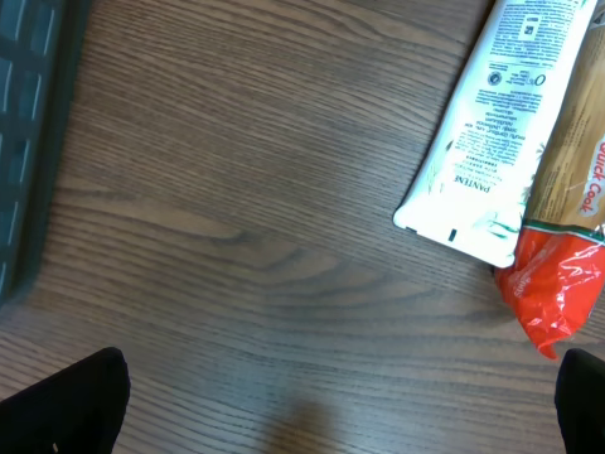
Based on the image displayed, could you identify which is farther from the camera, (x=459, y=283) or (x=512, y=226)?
(x=459, y=283)

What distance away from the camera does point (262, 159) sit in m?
0.276

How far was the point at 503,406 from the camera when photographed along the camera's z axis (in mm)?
268

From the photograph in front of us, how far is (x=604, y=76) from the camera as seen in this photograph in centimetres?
20.5

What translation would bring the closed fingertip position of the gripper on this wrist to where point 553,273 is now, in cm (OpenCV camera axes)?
(12.5, -1.0, 10.9)

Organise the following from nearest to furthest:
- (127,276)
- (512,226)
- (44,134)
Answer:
(512,226), (44,134), (127,276)

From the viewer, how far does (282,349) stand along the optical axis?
11.08 inches

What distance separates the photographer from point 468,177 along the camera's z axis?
23.6cm

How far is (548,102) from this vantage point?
0.697 feet

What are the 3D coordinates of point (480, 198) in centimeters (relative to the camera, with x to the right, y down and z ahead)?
(10.5, -1.7, 23.3)

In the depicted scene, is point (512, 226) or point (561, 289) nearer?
point (561, 289)

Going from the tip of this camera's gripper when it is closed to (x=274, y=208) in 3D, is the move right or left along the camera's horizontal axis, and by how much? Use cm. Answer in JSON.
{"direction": "left", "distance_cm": 2.5}

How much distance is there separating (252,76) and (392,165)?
0.110 metres

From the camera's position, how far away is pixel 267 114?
0.898 ft

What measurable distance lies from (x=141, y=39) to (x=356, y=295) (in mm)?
222

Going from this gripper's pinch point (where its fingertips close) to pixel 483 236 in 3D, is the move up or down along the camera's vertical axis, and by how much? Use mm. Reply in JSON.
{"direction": "up", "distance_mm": 28}

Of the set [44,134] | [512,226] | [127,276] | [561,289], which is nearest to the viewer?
[561,289]

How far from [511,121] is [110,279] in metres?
0.276

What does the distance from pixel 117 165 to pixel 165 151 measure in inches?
1.35

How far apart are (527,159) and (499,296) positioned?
0.096 metres

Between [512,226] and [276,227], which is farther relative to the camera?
[276,227]

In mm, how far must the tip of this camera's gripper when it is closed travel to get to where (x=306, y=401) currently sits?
206

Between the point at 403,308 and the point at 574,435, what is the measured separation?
19.3cm

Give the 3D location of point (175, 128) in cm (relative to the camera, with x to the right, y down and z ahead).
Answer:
(-8.4, -6.6, 28.1)

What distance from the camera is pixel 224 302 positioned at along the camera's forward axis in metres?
0.284

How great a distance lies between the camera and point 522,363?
10.43 inches

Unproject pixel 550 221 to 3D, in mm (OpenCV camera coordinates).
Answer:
(138, -3, 216)
